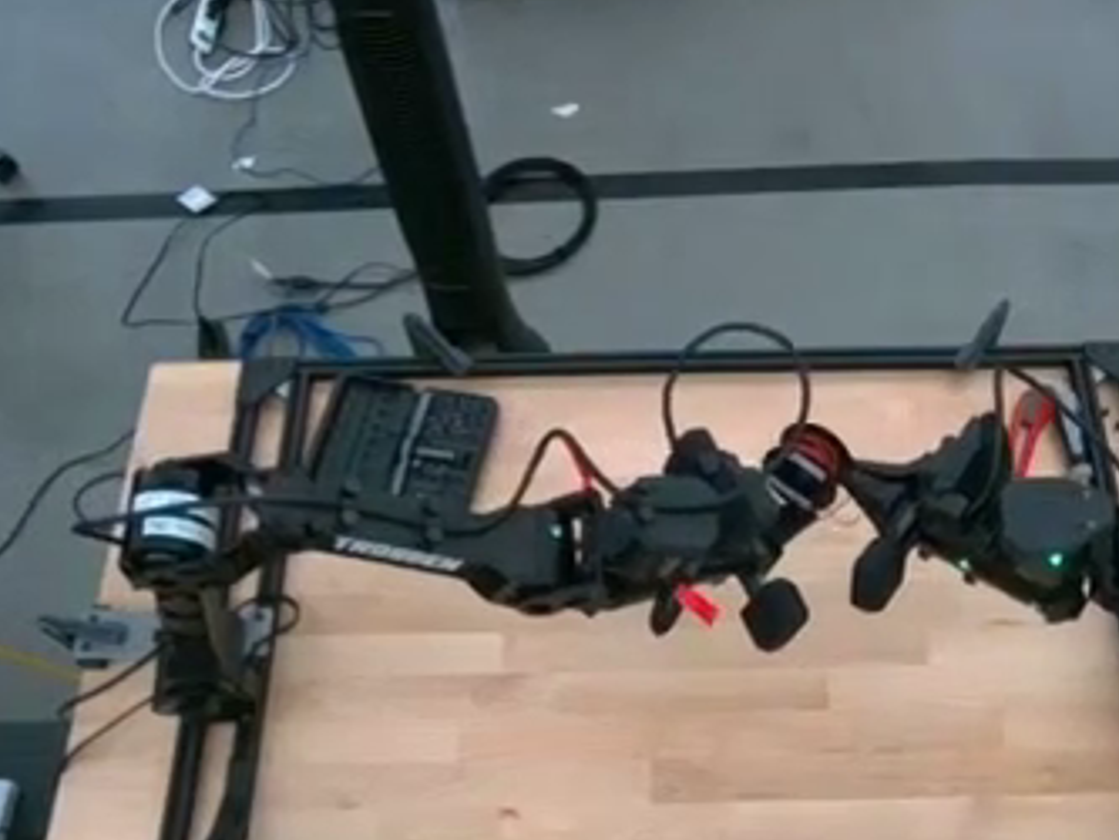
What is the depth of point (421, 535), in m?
0.73
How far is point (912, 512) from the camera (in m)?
0.85
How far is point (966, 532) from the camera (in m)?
0.81
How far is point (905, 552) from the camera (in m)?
0.81
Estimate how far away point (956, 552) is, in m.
0.83
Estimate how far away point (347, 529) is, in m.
0.70
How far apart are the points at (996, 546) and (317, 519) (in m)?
0.49
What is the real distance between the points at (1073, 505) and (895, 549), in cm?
13.4
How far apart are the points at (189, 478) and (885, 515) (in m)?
0.50
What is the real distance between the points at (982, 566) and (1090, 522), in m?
0.11
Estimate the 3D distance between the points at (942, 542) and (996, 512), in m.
0.05
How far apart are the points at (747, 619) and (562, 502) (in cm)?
17.7
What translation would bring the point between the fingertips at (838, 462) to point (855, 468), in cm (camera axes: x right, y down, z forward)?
1.2, 0.6, -1.5
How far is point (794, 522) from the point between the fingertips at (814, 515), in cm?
3.2
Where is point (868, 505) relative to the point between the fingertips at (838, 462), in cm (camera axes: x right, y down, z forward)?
2.3, 3.7, -1.4
